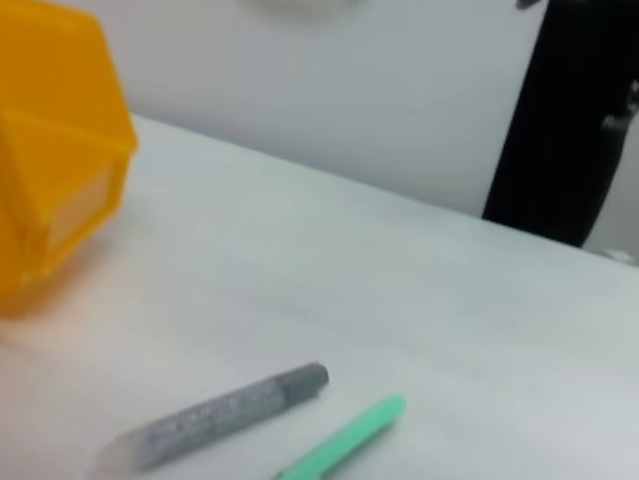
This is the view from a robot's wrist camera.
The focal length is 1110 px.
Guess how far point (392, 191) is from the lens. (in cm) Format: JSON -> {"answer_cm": 87.1}
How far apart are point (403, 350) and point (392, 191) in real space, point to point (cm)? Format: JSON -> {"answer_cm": 31.3}
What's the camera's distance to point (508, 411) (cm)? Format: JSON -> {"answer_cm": 54.0}
